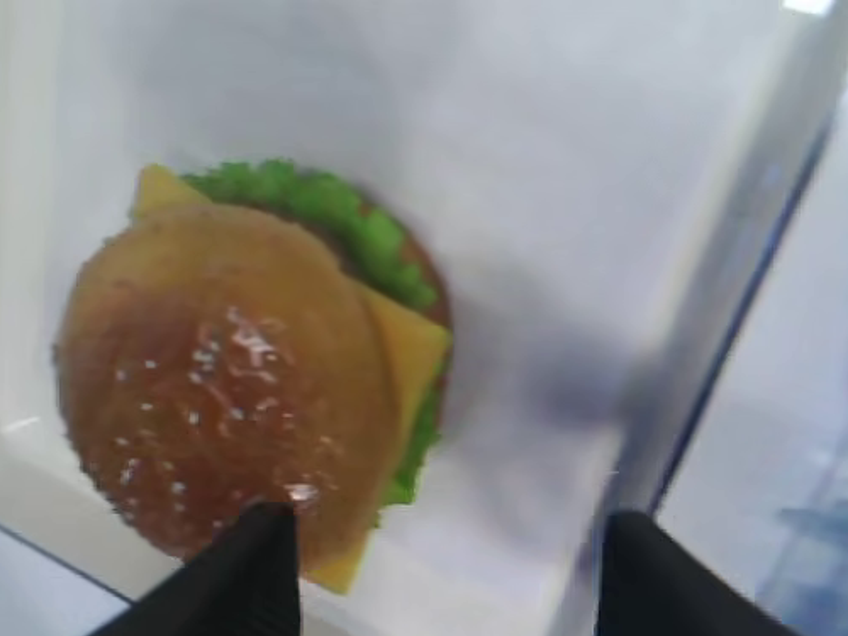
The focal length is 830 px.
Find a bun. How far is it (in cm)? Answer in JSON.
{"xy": [224, 385], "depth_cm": 17.5}
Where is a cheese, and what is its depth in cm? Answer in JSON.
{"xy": [416, 343], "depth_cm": 18.7}
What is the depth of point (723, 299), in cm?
20.4
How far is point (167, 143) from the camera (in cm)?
25.9
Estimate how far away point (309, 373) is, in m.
0.17
